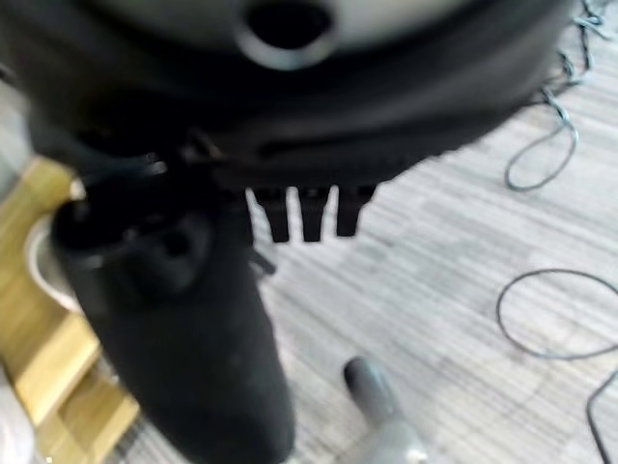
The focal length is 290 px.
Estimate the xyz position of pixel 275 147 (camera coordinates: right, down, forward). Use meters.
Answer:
(-0.006, -0.018, 0.055)

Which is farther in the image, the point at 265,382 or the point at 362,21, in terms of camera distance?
the point at 265,382

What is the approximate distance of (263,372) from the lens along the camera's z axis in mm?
93

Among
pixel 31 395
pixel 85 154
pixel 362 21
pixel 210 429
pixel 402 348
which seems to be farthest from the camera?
pixel 402 348

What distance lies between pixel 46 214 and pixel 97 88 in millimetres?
583

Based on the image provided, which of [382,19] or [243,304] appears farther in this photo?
[243,304]

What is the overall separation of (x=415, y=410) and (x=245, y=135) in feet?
1.85

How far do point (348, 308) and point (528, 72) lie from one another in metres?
0.56

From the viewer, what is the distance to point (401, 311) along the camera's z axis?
1.809ft

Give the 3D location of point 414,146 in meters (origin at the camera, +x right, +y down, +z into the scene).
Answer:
(0.021, -0.018, 0.056)

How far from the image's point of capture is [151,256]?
6.4 centimetres

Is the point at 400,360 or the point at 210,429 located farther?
the point at 400,360

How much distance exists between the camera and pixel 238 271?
0.08 meters

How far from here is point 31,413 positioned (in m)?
0.37

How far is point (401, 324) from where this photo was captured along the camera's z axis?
1.780ft

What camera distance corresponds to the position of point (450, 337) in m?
0.51

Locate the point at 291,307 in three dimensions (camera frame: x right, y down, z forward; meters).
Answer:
(-0.036, 0.145, 0.624)

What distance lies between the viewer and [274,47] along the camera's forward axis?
4.2 cm

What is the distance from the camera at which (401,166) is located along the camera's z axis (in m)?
0.06

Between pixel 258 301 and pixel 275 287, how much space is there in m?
0.57

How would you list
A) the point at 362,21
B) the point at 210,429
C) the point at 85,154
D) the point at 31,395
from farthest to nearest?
1. the point at 31,395
2. the point at 210,429
3. the point at 85,154
4. the point at 362,21

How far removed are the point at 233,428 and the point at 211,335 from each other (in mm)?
38

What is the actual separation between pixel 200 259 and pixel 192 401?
0.04 m
